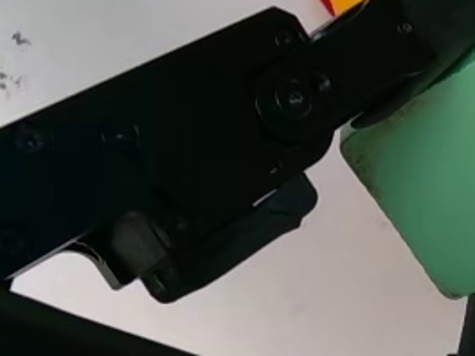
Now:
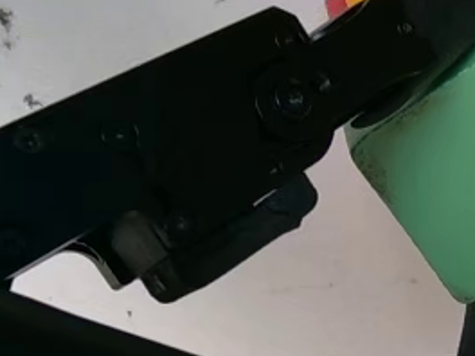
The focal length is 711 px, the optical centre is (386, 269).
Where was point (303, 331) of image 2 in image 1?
[278, 270]
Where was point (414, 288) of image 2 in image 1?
[384, 231]
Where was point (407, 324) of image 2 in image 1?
[377, 265]
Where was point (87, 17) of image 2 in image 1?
out of view
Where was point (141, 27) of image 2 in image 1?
out of view
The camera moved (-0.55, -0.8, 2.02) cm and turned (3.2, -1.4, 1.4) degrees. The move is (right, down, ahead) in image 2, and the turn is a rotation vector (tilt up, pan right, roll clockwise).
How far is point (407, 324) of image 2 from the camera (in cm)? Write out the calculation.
Same point in image 1: (377, 265)
Lens distortion: small
Without the rotation = (377, 265) rotated by (-3.2, 1.4, -1.4) degrees = (395, 305)
Shift in y = 305 - 324 = -19 px
Pixels from centre = 305 - 269 = 36 px
Depth = (focal length · move down - pixels from centre · move ahead) / shift = (711 · (-0.8) - 36 · 2.02) / (-19) = (-568.8 - 72.72) / (-19) = -641.52 / (-19) = 33.8 cm
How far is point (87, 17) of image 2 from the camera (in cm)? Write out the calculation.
Same point in image 1: out of view, so can't triangulate
Depth by eye ≈ 25.1 cm
